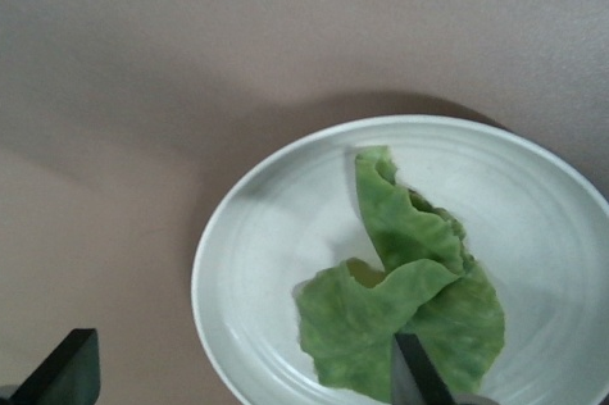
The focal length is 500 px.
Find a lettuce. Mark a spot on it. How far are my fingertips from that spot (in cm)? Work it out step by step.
Where the fingertips would meet: pixel (245, 357), depth ≈ 16.4 cm
Lettuce: pixel (431, 291), depth ≈ 21.9 cm
Forward = object depth - fingertip depth = 21.9 - 16.4 = 5.5 cm
Right of the fingertips ≈ 7.9 cm
Down from the fingertips ≈ -0.8 cm
Total distance = √(forward² + right² + down²) = √(5.5² + 7.9² + (-0.8)²) = 9.7 cm
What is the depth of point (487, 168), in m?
0.215
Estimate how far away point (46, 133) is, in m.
0.254
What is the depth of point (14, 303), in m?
0.304
